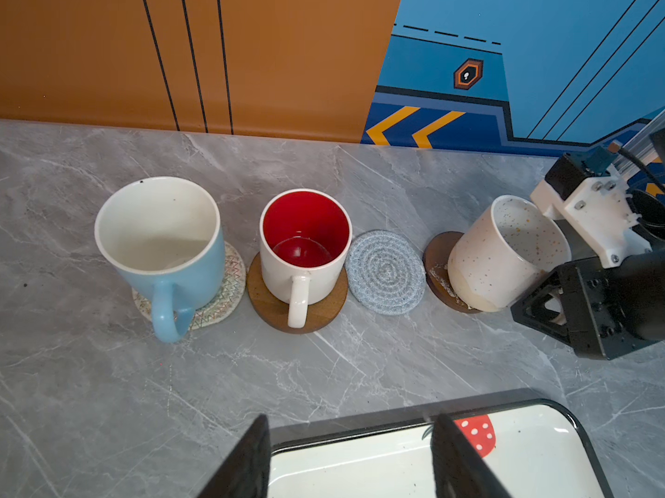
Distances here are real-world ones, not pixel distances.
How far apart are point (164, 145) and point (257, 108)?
0.436 ft

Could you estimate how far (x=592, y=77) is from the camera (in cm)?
48.5

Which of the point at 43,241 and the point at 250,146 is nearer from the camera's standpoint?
the point at 43,241

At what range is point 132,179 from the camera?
1.290 feet

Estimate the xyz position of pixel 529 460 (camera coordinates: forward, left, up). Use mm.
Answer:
(301, -200, -200)

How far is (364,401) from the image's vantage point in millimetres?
308

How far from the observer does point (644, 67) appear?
0.481 meters

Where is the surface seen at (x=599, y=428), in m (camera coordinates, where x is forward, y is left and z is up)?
(0.332, -0.304, -0.191)

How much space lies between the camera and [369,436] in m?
0.281

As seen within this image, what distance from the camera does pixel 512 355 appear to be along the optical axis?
36.0 cm

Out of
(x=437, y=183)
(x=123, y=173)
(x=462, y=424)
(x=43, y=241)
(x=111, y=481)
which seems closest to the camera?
(x=111, y=481)

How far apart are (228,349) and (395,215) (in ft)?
0.873

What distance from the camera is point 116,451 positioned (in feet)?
0.857

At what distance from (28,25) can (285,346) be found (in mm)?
412

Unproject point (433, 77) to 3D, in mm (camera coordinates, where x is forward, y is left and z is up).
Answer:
(453, -149, 234)

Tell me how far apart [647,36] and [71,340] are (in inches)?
31.80

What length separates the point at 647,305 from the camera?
191mm

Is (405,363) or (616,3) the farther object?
(616,3)

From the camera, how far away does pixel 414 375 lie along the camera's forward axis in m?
0.329

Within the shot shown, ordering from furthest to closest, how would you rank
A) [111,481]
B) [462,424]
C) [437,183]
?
1. [437,183]
2. [462,424]
3. [111,481]

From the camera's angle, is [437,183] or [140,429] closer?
[140,429]

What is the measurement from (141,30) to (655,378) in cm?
73.9

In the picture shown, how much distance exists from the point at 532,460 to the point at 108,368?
413 mm
